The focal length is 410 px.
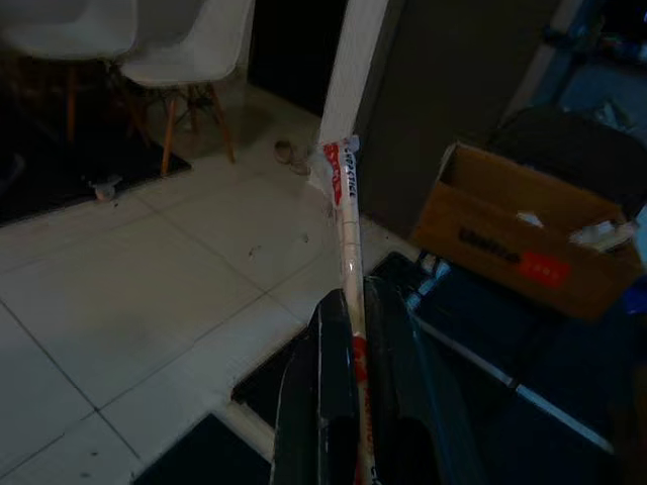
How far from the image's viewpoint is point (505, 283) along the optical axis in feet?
2.795

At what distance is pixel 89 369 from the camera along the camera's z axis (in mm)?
934

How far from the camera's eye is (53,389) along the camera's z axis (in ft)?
2.904

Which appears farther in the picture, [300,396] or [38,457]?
[38,457]

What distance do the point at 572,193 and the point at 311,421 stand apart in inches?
43.72

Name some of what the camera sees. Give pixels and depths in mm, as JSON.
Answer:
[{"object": "thin white stick wrapper", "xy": [348, 231], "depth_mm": 105}]

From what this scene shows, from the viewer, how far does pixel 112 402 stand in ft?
2.943

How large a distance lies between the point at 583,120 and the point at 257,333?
3.262 feet

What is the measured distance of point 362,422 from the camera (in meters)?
0.076

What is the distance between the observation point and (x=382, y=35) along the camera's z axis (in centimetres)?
130.0

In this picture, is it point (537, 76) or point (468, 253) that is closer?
point (468, 253)

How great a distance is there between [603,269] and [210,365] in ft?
2.872

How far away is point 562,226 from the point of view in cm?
103.2

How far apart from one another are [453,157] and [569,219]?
326mm

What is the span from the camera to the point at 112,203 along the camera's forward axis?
1403mm

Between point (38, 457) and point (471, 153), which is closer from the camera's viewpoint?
point (38, 457)

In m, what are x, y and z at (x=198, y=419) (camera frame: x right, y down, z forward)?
(-0.273, 0.398, 0.891)

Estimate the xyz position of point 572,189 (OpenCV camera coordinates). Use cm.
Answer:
(60.2, -11.7, 98.6)
